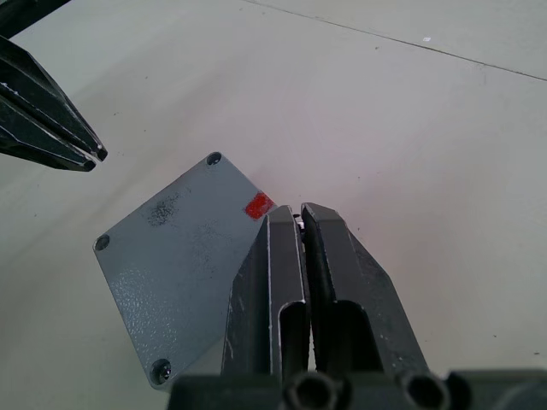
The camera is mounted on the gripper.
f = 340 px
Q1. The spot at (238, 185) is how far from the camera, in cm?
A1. 14.4

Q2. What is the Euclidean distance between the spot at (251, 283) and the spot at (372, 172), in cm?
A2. 15.0

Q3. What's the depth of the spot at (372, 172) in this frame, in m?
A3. 0.198

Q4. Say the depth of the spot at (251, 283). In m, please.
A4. 0.066

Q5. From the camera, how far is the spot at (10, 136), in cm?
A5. 10.7

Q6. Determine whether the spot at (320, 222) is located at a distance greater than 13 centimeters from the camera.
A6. No.

